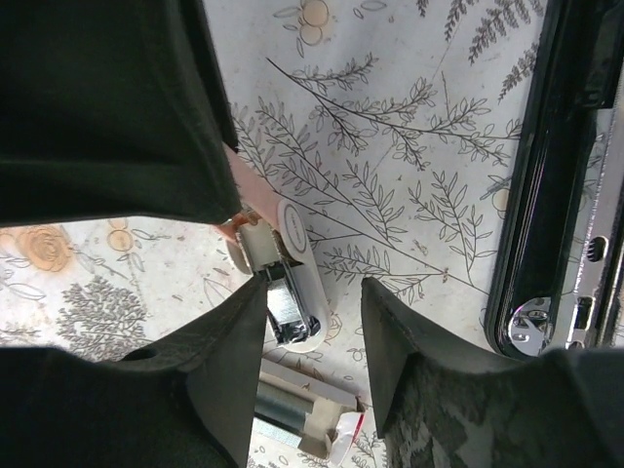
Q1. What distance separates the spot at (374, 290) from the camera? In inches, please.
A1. Around 4.8 inches

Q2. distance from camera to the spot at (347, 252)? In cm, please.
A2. Around 17.1 centimeters

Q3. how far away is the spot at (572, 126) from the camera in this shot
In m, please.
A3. Around 0.134 meters

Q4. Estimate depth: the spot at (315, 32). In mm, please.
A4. Around 148 millimeters

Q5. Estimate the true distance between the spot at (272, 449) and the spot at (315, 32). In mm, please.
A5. Around 208 millimeters

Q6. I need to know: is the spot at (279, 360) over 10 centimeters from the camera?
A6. Yes

